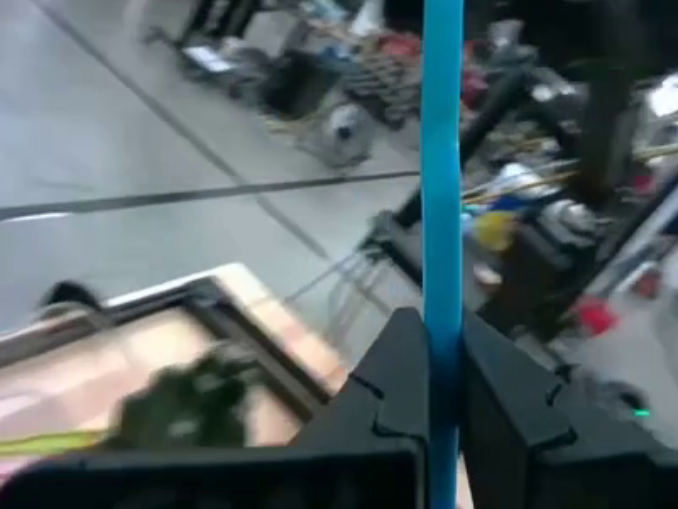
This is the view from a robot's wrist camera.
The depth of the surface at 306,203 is 3.455 meters.
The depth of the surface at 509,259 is 0.565 meters.
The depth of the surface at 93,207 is 2.308 meters.
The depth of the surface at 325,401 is 0.785 meters.
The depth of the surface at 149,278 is 2.158 meters.
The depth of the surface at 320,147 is 4.124 meters.
